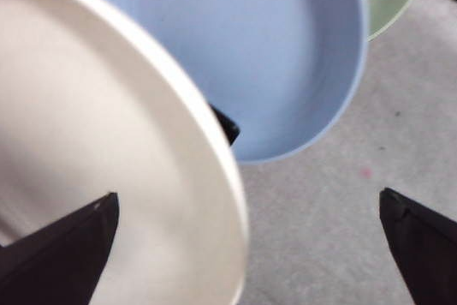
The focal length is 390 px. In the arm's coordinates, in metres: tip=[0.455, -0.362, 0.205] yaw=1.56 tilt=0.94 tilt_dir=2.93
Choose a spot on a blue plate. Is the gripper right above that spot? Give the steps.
Blue plate: at (252, 0)
Where the gripper would land: (223, 253)
Error right in the picture ≈ 0.012 m
Error up in the picture ≈ 0.150 m
Picture right, in the arm's axes = (cos(yaw), sin(yaw)) = (cos(1.56), sin(1.56)) = (0.011, 1.000)
Picture up, in the arm's axes = (-sin(yaw), cos(yaw)) = (-1.000, 0.011)
Move = error right · picture right + error up · picture up = 0.012 · (0.011, 1.000) + 0.150 · (-1.000, 0.011) = (-0.150, 0.014) m
Goal = tip + move = (0.455, -0.362) + (-0.150, 0.014) = (0.305, -0.348) m
Distance to move = √((-0.150)² + 0.014²) = 0.151 m
Lined up (within 0.02 m)? 0.151 ≥ 0.02, so no
